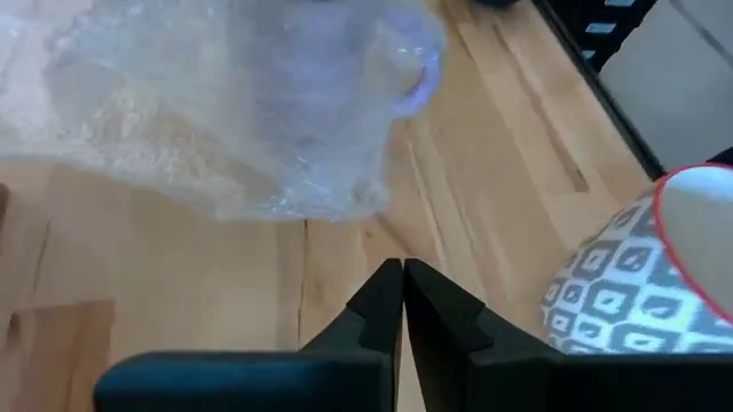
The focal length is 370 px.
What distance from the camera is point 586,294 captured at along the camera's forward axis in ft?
0.59

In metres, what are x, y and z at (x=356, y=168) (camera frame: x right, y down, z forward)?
(-0.009, -0.030, 0.268)

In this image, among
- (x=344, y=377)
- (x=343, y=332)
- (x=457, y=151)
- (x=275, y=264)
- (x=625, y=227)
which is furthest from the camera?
(x=457, y=151)

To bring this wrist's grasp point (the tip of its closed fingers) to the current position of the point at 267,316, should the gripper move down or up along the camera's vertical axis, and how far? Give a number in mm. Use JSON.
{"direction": "down", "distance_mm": 41}

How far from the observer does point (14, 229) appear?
210mm

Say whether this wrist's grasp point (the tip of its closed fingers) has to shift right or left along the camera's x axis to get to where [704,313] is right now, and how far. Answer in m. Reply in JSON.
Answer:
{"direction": "right", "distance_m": 0.109}

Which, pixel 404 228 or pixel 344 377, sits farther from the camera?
pixel 404 228

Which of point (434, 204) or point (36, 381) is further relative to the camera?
point (434, 204)

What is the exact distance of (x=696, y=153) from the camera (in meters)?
1.52

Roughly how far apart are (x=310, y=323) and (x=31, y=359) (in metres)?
0.14

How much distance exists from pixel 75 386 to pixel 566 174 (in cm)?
34.4

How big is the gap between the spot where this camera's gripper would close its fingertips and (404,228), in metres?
0.14

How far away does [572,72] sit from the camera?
0.37m

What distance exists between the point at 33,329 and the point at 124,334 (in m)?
0.04

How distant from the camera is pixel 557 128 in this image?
32.4cm

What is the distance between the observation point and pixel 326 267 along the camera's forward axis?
22.8 cm

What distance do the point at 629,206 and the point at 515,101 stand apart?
0.626 ft

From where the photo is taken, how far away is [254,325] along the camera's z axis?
20.4 centimetres

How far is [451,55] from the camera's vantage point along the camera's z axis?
0.35m

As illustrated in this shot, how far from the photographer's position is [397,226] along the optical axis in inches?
9.85

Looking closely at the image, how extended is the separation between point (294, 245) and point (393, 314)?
169 mm

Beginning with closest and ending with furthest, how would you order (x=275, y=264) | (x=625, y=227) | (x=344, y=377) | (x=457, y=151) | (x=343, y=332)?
(x=344, y=377) → (x=343, y=332) → (x=625, y=227) → (x=275, y=264) → (x=457, y=151)

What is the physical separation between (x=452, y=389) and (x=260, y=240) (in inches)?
7.28

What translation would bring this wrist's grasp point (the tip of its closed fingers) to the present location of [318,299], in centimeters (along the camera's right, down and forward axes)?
(-4.0, 3.3, 10.7)

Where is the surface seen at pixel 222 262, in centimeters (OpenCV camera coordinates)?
(-8.7, 3.1, 21.9)

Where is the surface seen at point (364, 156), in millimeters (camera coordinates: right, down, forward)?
(-4, -40, 275)

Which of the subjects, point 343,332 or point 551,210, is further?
point 551,210
